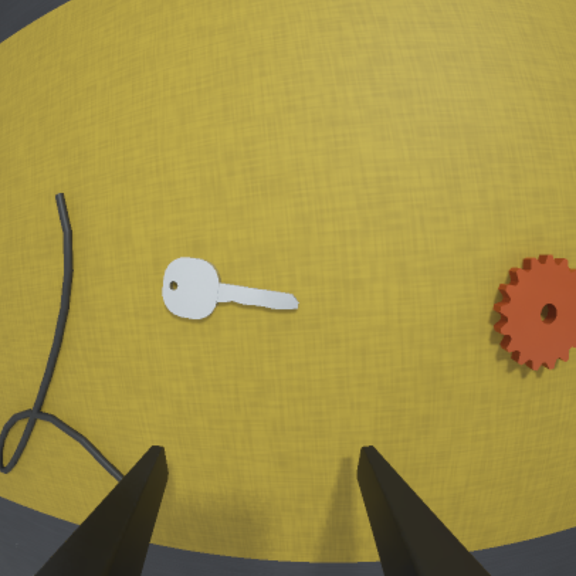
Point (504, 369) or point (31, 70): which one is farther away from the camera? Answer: point (31, 70)
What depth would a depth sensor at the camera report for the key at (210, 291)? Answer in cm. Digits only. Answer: 14.7
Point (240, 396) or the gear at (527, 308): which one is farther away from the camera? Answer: point (240, 396)
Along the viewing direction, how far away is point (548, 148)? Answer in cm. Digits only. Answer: 12.4
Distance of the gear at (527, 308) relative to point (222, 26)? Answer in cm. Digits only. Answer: 17.9
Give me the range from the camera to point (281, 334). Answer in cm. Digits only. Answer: 14.7
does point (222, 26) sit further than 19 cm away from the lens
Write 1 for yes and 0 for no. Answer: 0
